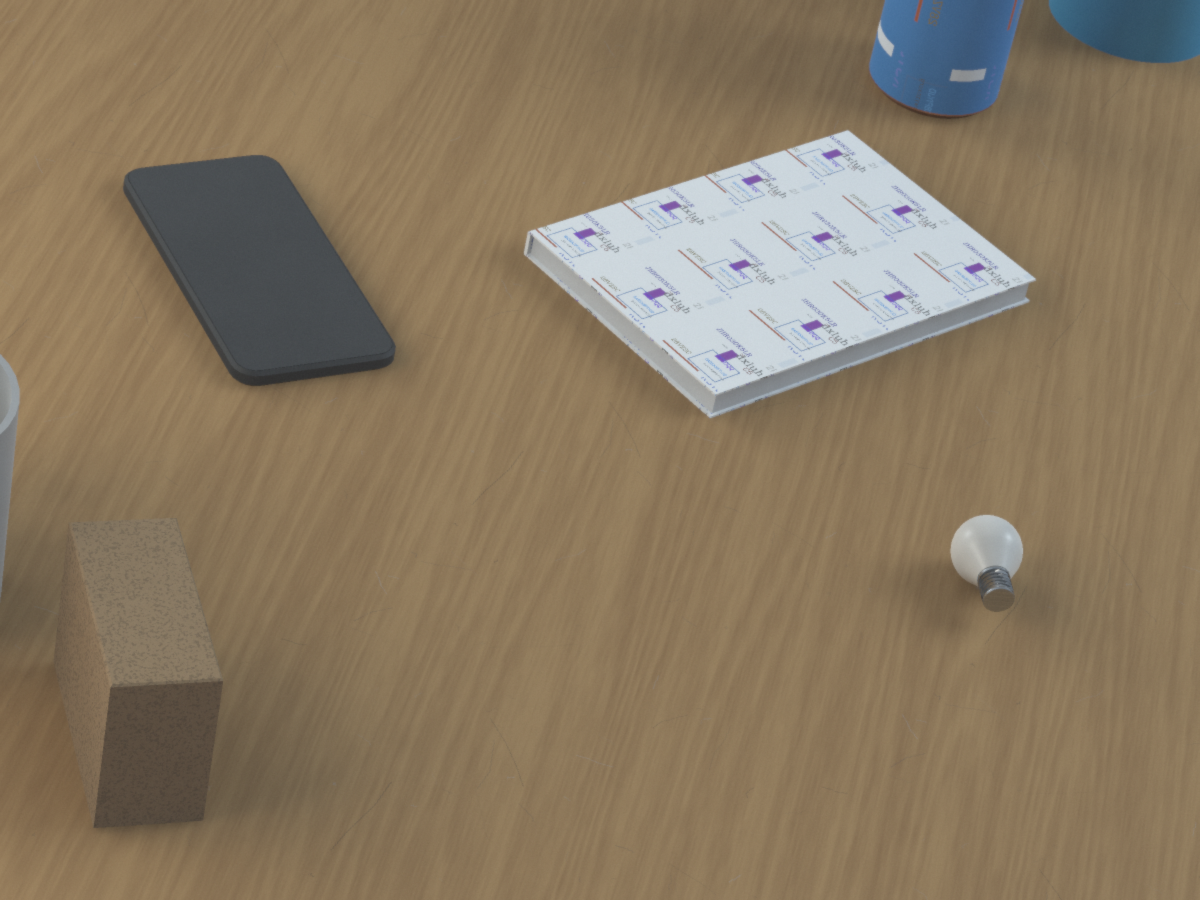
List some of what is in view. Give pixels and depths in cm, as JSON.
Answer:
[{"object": "phone", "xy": [258, 270], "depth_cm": 171.5}]

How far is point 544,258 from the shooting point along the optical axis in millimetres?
1765

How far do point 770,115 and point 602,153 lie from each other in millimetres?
100

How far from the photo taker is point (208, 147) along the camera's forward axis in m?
1.799

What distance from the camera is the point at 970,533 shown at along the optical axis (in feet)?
5.323

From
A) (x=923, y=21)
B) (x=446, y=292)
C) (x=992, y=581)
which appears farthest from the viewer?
(x=923, y=21)

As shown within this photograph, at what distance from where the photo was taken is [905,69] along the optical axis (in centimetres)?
191.2

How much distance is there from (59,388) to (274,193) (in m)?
0.174

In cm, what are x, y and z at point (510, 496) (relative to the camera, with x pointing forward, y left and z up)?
(163.2, 3.8, -2.0)

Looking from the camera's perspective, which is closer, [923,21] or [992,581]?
[992,581]

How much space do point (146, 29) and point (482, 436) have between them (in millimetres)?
331

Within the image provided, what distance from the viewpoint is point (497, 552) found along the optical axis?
160.2 centimetres

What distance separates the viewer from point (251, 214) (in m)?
1.748

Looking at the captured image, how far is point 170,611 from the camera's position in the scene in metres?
1.430

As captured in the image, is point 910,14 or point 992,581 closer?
point 992,581

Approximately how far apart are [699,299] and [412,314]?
0.426ft

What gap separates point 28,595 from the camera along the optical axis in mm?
1532

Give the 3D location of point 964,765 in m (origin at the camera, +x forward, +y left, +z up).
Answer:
(1.546, -0.145, -0.125)
